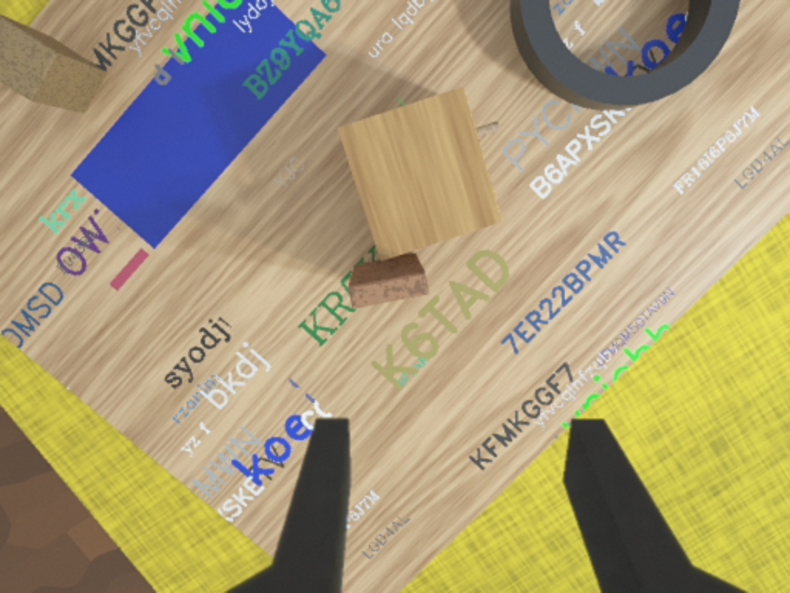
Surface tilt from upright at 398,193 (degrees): 90
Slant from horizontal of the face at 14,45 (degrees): 0
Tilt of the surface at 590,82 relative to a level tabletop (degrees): 0
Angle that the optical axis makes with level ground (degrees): 80
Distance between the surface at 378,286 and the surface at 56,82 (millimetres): 167
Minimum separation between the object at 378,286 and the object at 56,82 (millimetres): 153
